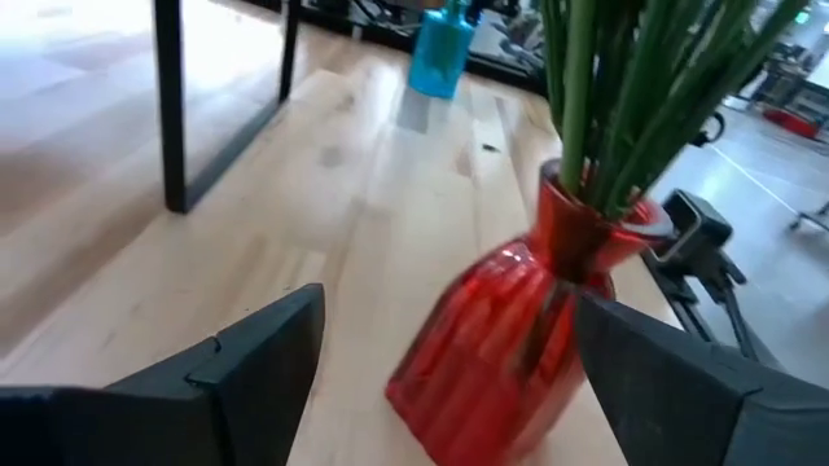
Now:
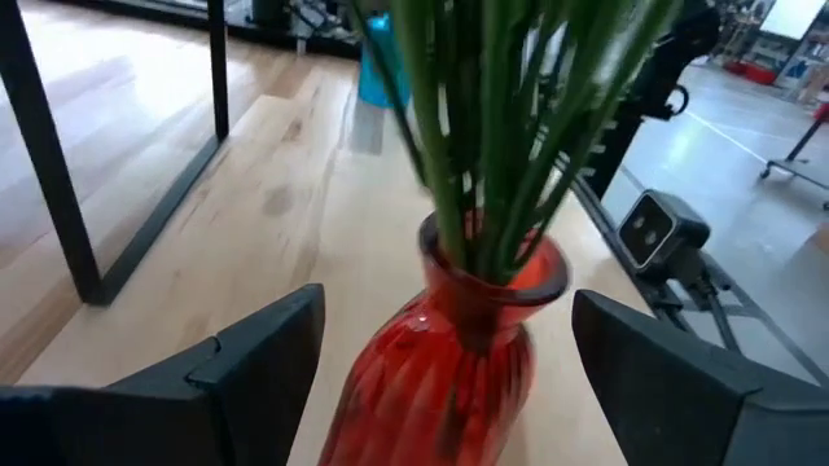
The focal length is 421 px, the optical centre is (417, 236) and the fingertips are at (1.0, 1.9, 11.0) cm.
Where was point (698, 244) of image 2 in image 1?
[719, 242]
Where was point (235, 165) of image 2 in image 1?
[294, 122]
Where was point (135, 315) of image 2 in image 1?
[207, 226]
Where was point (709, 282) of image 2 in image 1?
[726, 277]
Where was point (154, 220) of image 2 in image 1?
[225, 155]
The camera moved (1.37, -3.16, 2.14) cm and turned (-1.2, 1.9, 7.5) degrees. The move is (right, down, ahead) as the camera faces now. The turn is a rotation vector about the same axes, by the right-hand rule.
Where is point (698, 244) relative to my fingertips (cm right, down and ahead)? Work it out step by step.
Match in image 1: (719, 242)
Lens distortion: small
Corrected for the turn = (719, 242) rotated by (1.2, -1.9, -7.5) degrees = (696, 195)
Disparity in y = 195 − 244 = -49 px
Pixels from centre = 195 − 236 = -41 px
Depth = (focal length × move down − pixels from centre × move ahead) / disparity = (421 × (-3.16) − (-41) × 2.14) / (-49) = (-1330.36 − (-87.74)) / (-49) = -1242.62 / (-49) = 25.4 cm
Right of the camera ≈ 17.2 cm
Down from the camera ≈ 0.5 cm
From the fingertips = (right, down, depth) − fingertips = (17.2, 0.5, 25.4) − (1.0, 1.9, 11.0) = (16.2, -1.4, 14.4) cm
Is that point where the fingertips would close? no
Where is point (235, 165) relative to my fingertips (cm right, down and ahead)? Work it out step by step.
Match in image 1: (294, 122)
Lens distortion: small
Corrected for the turn = (294, 122) rotated by (1.2, -1.9, -7.5) degrees = (263, 129)
Disparity in y = 129 − 165 = -36 px
Pixels from centre = 129 − 236 = -107 px
Depth = (focal length × move down − pixels from centre × move ahead) / disparity = (421 × (-3.16) − (-107) × 2.14) / (-36) = (-1330.36 − (-228.98)) / (-36) = -1101.38 / (-36) = 30.6 cm
Right of the camera = (x − centre x) × depth / focal length = (235 − 417) × 30.6 / 421 = -13.2 cm
Down from the camera = (y − centre y) × depth / focal length = (165 − 236) × 30.6 / 421 = -5.2 cm
From the fingertips = (right, down, depth) − fingertips = (-13.2, -5.2, 30.6) − (1.0, 1.9, 11.0) = (-14.2, -7.1, 19.6) cm
Is that point where the fingertips would close? no
